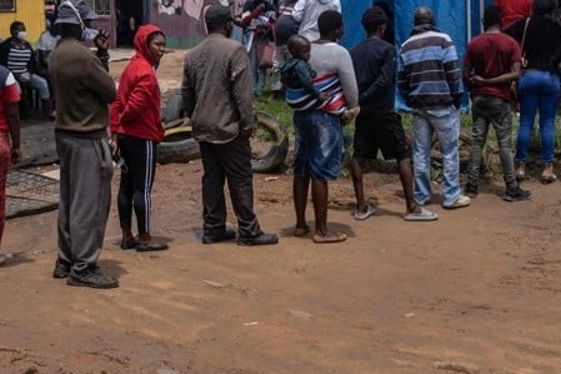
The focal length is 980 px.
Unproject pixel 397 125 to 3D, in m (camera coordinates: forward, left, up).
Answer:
(8.17, -0.96, 0.51)

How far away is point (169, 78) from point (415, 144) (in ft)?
37.9

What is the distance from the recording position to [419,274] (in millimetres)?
6872

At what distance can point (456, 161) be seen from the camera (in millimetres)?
8554

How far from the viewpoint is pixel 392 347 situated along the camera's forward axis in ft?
16.9

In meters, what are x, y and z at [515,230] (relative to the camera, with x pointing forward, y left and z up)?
(8.09, -1.89, -0.35)

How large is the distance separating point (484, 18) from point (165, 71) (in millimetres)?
12816

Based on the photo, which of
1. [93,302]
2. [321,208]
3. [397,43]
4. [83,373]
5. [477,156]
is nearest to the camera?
[83,373]

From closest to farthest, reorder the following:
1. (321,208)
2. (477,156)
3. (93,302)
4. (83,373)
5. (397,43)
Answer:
(83,373) < (93,302) < (321,208) < (477,156) < (397,43)

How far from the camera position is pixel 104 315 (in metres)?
5.62

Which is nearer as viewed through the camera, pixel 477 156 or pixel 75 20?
pixel 75 20

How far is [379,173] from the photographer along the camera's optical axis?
9.85 meters

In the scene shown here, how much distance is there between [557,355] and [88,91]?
3.17 metres

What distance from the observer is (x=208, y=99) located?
7022mm

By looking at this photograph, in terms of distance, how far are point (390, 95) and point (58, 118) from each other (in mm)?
3046

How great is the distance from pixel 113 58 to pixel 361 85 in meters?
16.6

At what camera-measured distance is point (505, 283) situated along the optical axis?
674cm

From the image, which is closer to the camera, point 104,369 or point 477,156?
point 104,369

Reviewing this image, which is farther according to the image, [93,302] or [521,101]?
[521,101]

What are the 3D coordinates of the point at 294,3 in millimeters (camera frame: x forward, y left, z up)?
(13289, -184, 2497)

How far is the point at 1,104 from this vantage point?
617cm

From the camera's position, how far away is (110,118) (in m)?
6.95

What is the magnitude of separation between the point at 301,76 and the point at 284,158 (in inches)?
112
